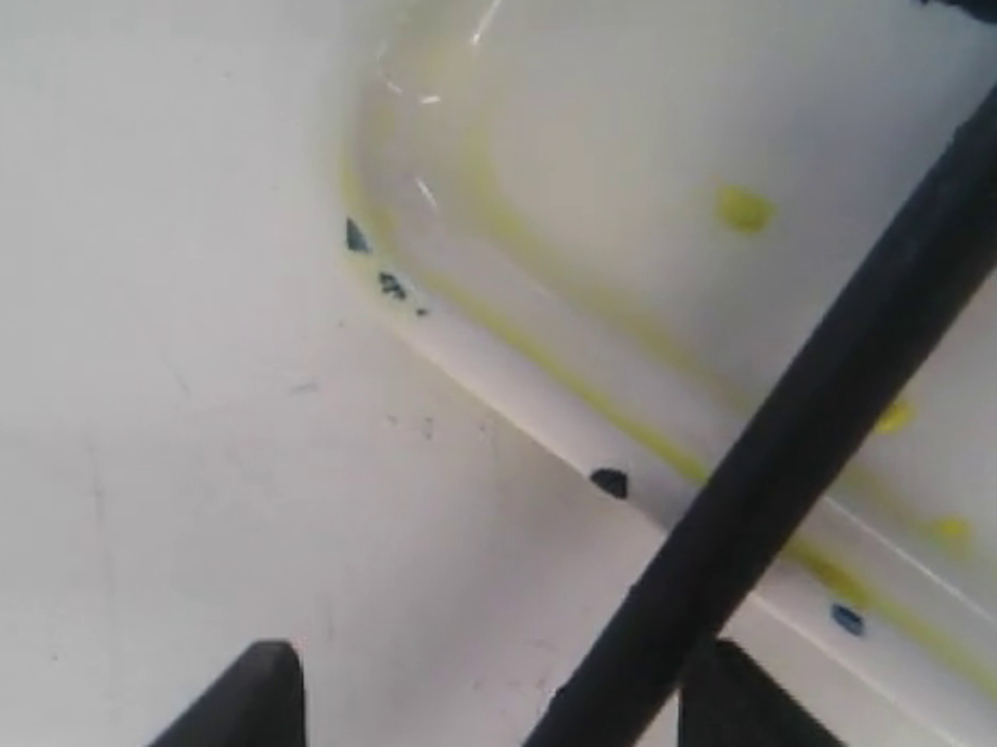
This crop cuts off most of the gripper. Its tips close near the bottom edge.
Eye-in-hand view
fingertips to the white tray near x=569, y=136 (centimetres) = 8.3
